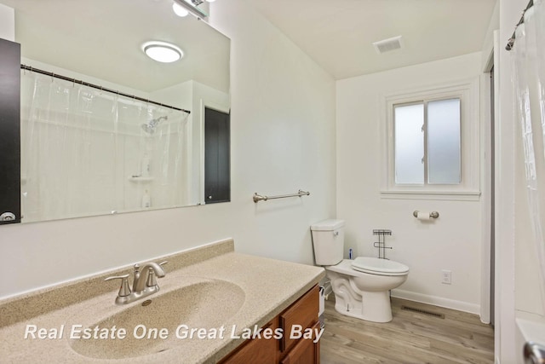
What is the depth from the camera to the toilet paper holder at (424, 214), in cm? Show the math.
Edges: (412, 215), (439, 216)
Real size parallel to the image plane ≈ 25.5 cm
Size in pixels = √((439 − 412)² + (216 − 215)²) = 27 px
Focal length ≈ 270 px
Depth = focal length × real size ÷ size in pixels = 270 × 25.5 ÷ 27 = 255.0 cm
